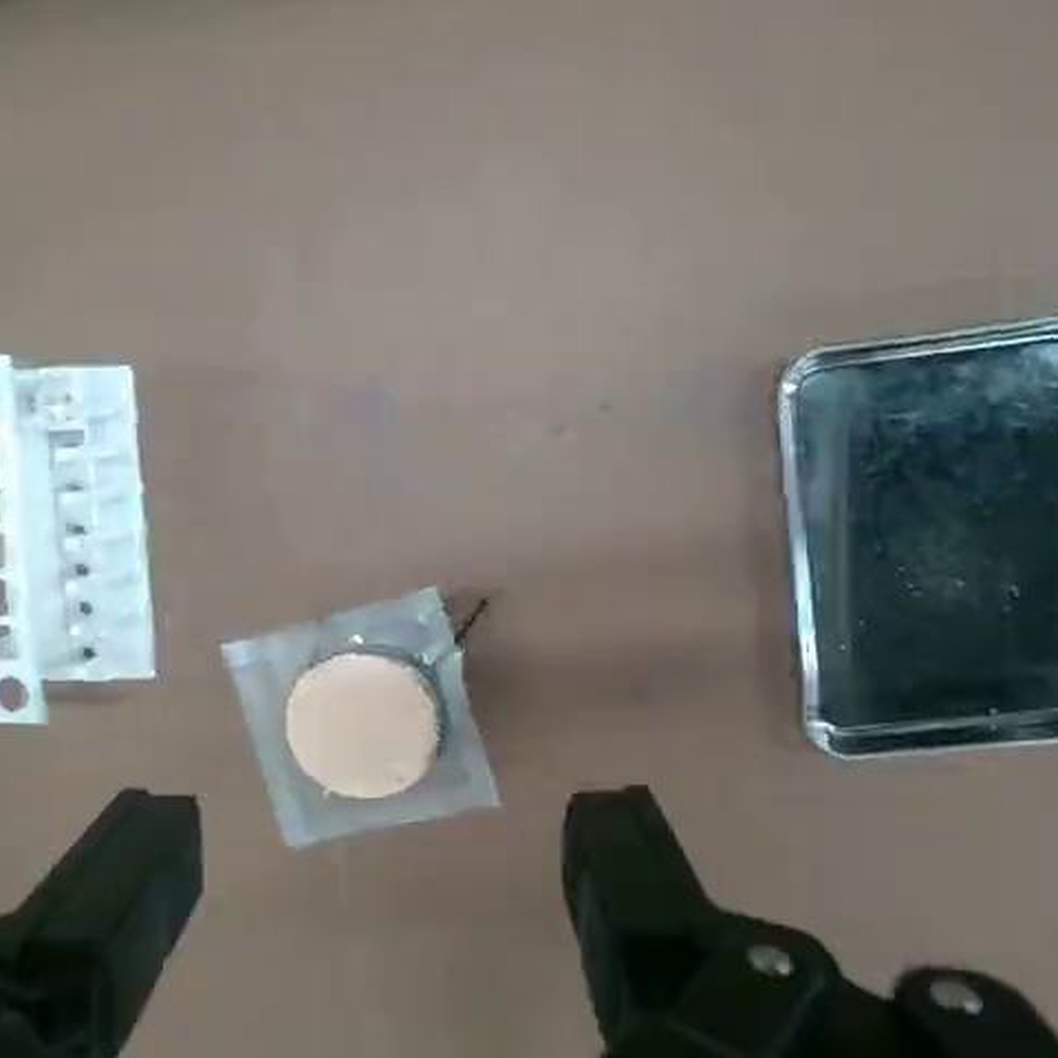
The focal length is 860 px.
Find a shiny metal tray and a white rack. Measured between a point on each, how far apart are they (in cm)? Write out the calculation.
Shiny metal tray: at (964, 541), depth ≈ 54.1 cm
White rack: at (16, 541), depth ≈ 50.8 cm
Gap across the image ≈ 58.8 cm
Depth gap = 54.1 - 50.8 = 3.3 cm
Total distance = sqrt(gap across the image^2 + depth gap^2) = sqrt(58.8^2 + 3.3^2) = 58.9 cm
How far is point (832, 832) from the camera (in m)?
0.575
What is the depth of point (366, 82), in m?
0.544
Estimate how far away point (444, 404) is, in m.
0.565
